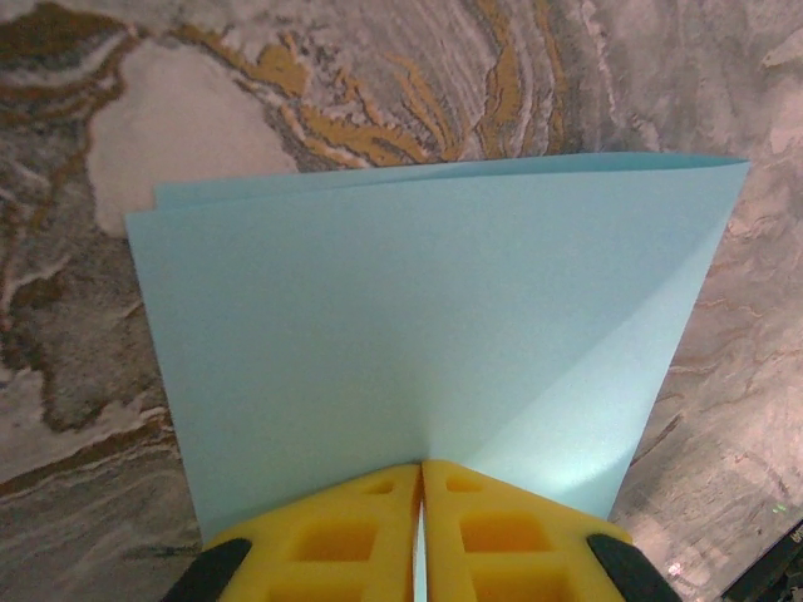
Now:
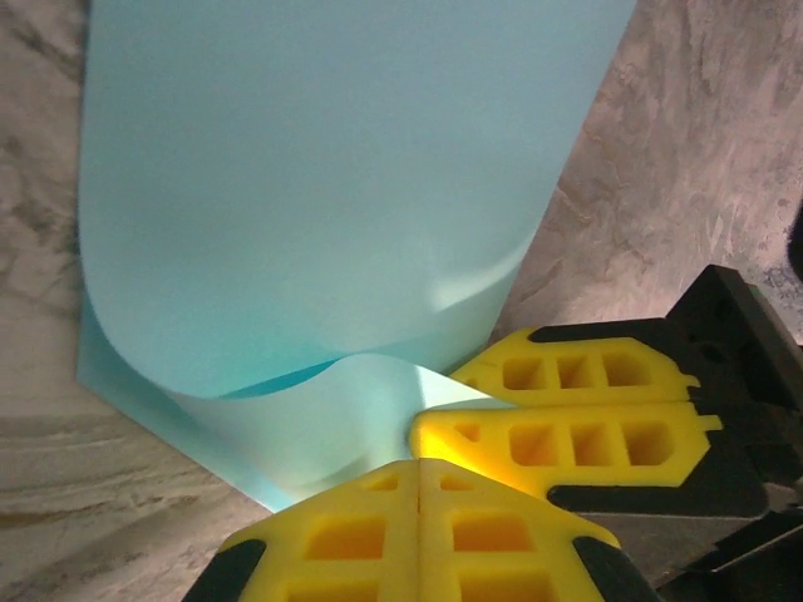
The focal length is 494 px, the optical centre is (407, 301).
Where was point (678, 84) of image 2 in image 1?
out of view
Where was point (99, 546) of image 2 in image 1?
out of view
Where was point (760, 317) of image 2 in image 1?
moved
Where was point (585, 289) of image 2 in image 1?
[718, 416]
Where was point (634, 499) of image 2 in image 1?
out of view
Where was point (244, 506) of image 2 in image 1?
out of view
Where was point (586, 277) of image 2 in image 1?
[719, 407]
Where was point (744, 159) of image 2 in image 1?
out of view
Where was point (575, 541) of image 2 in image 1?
on the gripper
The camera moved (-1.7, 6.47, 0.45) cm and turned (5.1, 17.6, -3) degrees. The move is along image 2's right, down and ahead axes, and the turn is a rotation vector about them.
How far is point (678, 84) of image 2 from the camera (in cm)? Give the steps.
Same point in image 1: out of view, so can't triangulate
Depth by eye ≈ 17.7 cm
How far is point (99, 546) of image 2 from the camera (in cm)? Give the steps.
Same point in image 1: out of view, so can't triangulate
Depth by eye ≈ 7.5 cm
